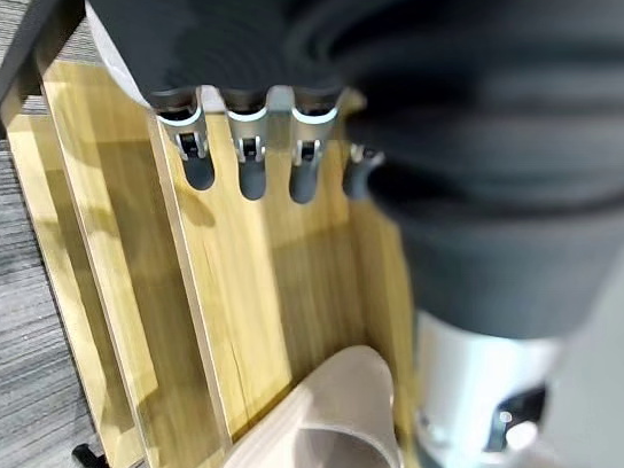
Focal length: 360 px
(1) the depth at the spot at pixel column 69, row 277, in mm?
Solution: 494 mm
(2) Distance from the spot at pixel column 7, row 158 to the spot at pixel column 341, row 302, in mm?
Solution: 534 mm
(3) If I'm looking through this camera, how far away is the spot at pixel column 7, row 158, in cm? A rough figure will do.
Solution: 52 cm
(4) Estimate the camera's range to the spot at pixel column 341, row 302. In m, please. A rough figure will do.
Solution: 0.40 m
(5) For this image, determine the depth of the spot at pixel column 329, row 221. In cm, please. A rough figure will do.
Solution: 39 cm
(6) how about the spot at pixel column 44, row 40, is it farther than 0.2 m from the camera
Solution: yes
